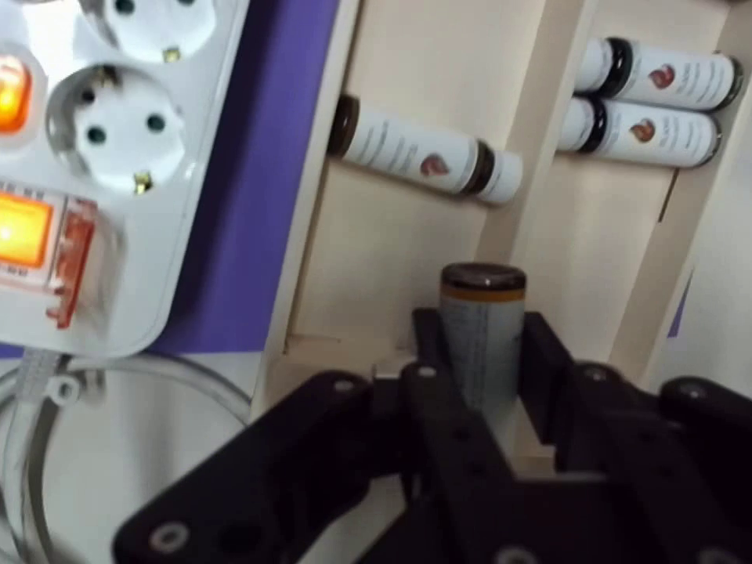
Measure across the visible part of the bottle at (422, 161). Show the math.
Real span ≈ 2.1 cm
Endpoints: (415, 183), (433, 129)
Apparent span = √((433 − 415)² + (183 − 129)²) = 57 px
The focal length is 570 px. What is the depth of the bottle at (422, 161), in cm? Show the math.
Depth = focal length × real span ÷ apparent span = 570 × 2.1 ÷ 57 = 21.0 cm
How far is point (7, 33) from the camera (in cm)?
16.1
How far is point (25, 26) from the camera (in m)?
0.162
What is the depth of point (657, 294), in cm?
27.5
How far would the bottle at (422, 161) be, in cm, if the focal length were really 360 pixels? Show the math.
Depth = focal length × real span ÷ apparent span = 360 × 2.1 ÷ 57 = 13.3 cm
